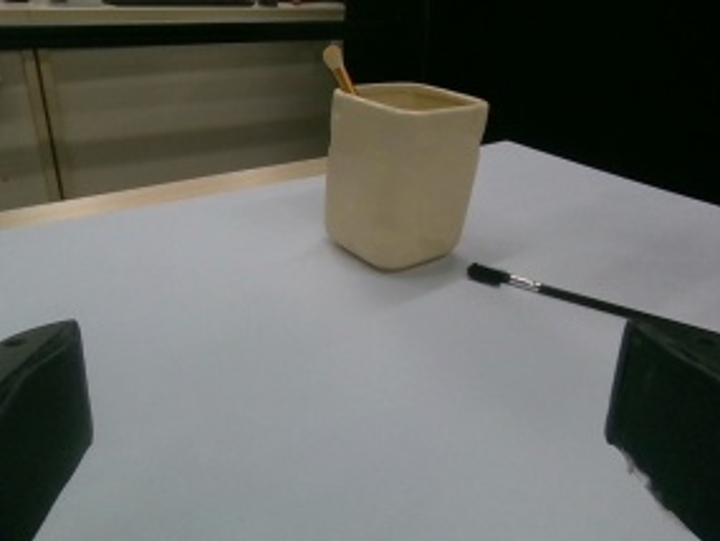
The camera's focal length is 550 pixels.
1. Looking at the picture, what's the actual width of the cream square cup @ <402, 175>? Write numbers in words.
ninety-nine millimetres
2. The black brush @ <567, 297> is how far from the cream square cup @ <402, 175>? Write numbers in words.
one hundred thirty-six millimetres
